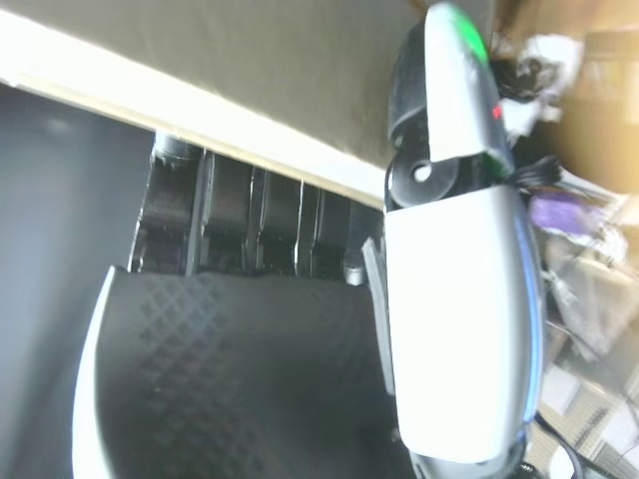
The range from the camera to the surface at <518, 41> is 72.2 cm.
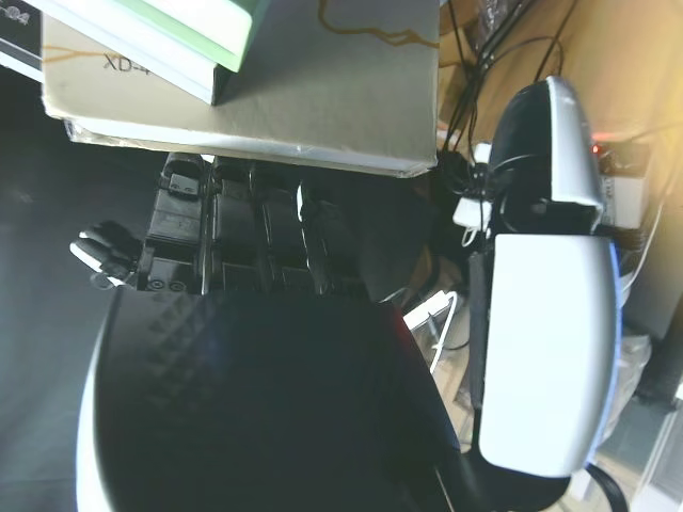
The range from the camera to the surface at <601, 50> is 50.0 cm.
